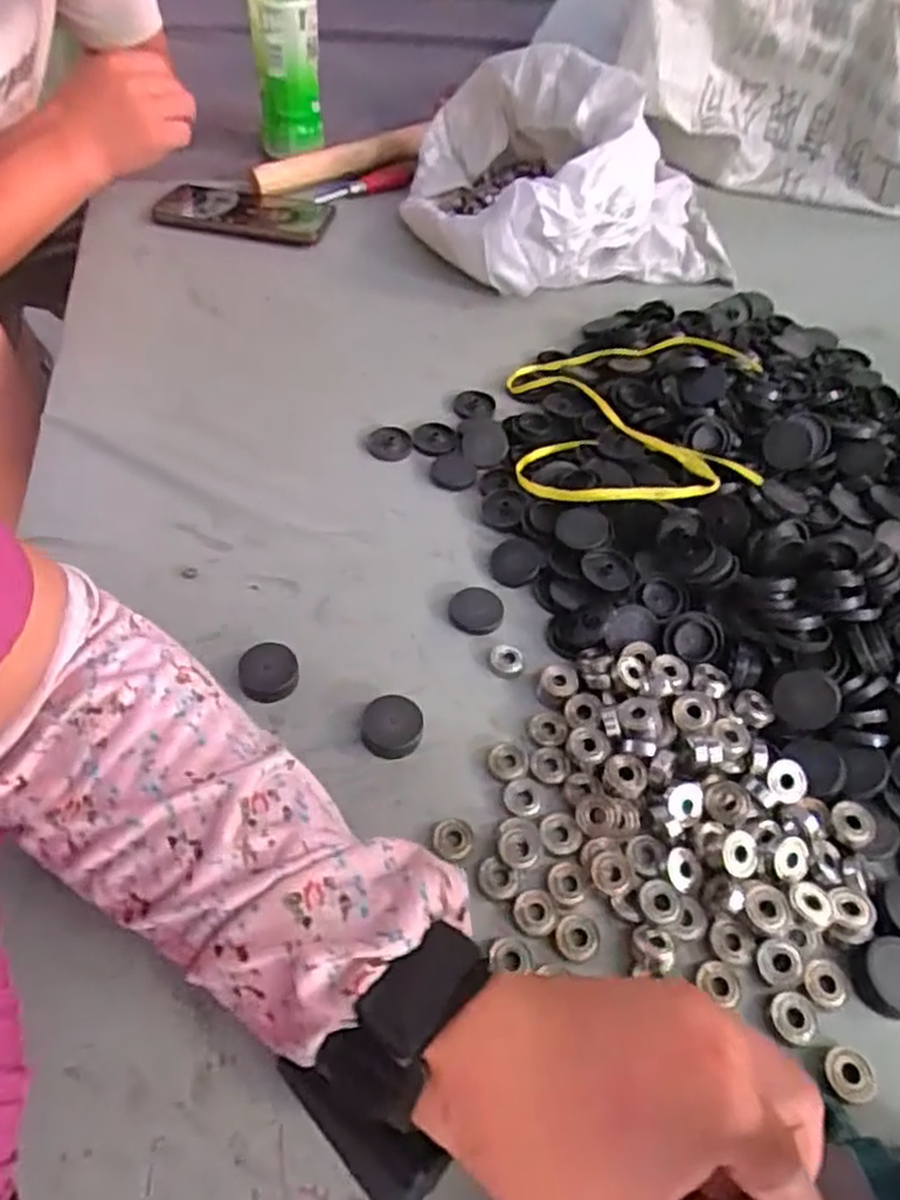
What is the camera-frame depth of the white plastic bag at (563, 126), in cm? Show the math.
Edge pixels: (398, 212), (705, 212)
Actual size across the view: about 28.7 cm
Apparent size = 705 - 398 = 307 px
Focal length: about 760 px
Distance from the camera = focal length * actual size / apparent size = 760 * 28.7 / 307 = 71.0 cm
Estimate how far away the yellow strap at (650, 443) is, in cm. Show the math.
Edge pixels: (507, 393), (761, 367)
Actual size across the view: about 18.8 cm
Apparent size = sqrt((761 - 507)^2 + (393 - 367)^2) = 255 px
Distance from the camera = focal length * actual size / apparent size = 760 * 18.8 / 255 = 56.0 cm
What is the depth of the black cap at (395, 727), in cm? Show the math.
Edge pixels: (391, 694), (391, 760)
Actual size across the view: about 3.6 cm
Apparent size = 760 - 694 = 66 px
Distance from the camera = focal length * actual size / apparent size = 760 * 3.6 / 66 = 41.5 cm
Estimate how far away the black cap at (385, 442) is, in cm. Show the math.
Edge pixels: (363, 444), (412, 444)
Actual size across the view: about 3.7 cm
Apparent size = 412 - 363 = 49 px
Distance from the camera = focal length * actual size / apparent size = 760 * 3.7 / 49 = 57.4 cm
